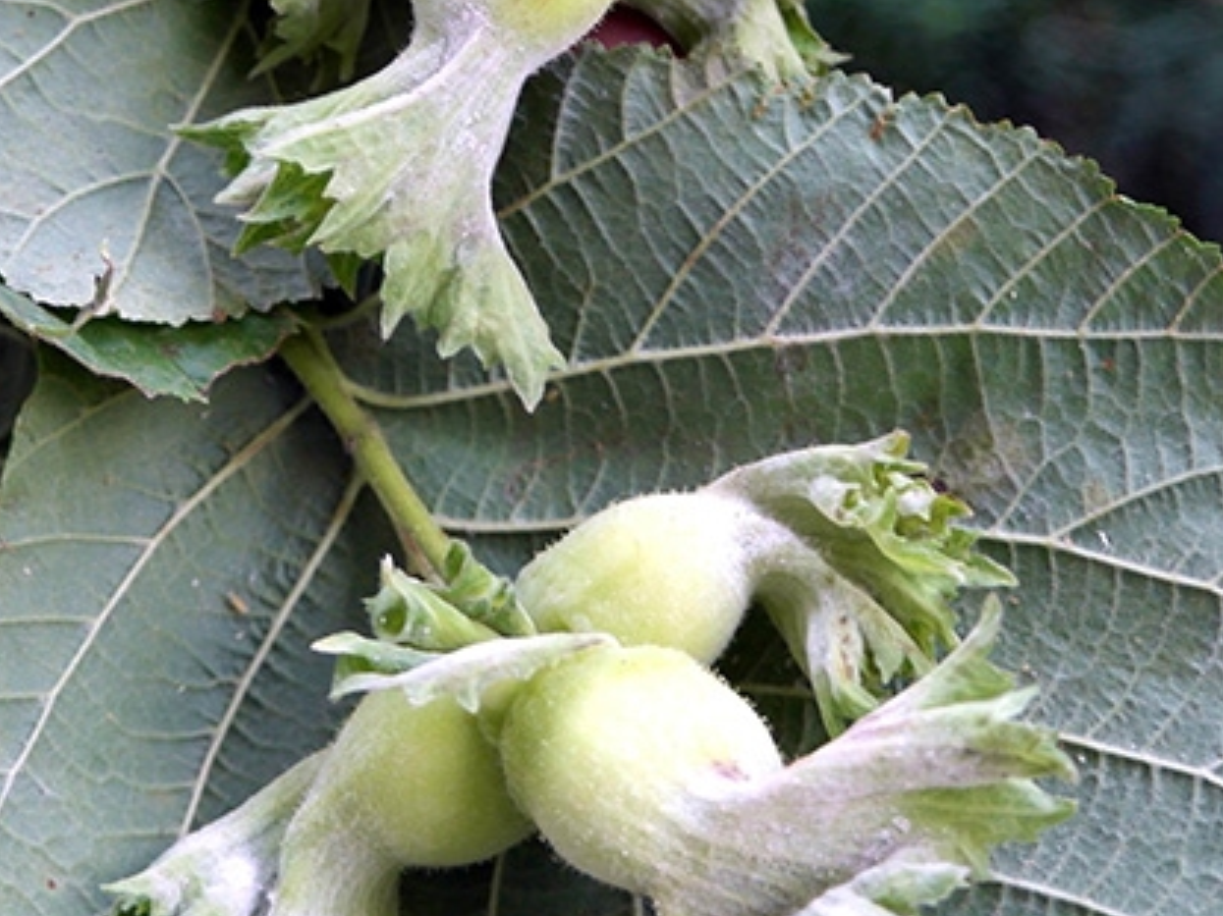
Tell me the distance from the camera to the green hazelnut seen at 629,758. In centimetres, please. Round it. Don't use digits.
Twenty-one centimetres
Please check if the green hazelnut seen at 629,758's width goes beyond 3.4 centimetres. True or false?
False
